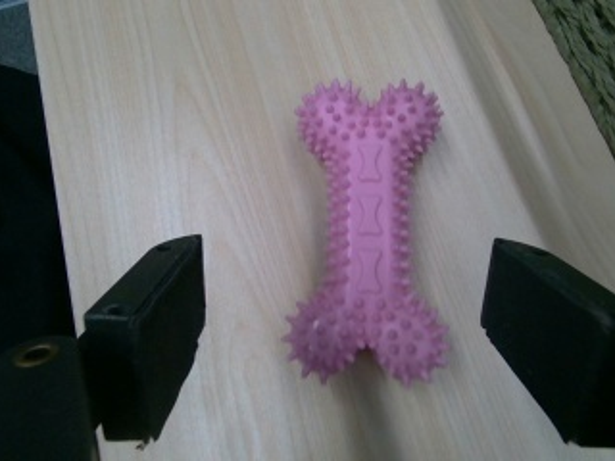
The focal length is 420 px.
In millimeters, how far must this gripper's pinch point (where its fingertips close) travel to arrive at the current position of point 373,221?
44

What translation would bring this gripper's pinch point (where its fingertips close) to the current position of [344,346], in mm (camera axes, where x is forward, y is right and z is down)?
(32, 5, 34)

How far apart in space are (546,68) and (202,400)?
0.212 metres

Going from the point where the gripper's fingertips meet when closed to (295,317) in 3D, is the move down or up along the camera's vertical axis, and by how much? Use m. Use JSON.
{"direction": "down", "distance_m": 0.025}

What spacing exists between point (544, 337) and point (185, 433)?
14.2cm

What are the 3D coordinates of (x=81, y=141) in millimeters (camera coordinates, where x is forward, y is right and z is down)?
(202, -110, -44)

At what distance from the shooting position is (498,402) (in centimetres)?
16.1

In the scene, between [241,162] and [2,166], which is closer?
[241,162]

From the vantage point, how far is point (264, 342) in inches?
6.79

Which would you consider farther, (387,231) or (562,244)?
(562,244)

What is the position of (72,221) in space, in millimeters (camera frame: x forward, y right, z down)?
(192, -109, -4)

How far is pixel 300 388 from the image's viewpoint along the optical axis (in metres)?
0.167

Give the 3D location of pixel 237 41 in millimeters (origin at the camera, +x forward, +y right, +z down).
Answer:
(210, -35, -96)

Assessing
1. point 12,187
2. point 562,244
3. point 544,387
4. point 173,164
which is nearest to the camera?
point 544,387

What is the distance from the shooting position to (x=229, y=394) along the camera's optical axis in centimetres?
16.8

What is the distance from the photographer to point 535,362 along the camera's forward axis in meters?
0.082

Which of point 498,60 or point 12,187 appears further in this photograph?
point 12,187

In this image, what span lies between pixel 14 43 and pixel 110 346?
4.145ft

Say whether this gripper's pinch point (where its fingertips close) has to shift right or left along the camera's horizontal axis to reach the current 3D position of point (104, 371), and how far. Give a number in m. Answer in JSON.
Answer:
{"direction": "left", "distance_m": 0.040}

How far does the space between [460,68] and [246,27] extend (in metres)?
0.107

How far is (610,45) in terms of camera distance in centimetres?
16.7

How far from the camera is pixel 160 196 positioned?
192 mm

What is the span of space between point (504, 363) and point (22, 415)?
0.162 meters

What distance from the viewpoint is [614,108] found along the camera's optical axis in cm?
17.2

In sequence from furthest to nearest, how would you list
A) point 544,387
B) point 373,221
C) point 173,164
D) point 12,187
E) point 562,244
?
point 12,187 > point 173,164 > point 562,244 > point 373,221 > point 544,387

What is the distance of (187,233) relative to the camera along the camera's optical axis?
18.6 cm

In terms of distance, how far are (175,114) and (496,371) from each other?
18.2 cm
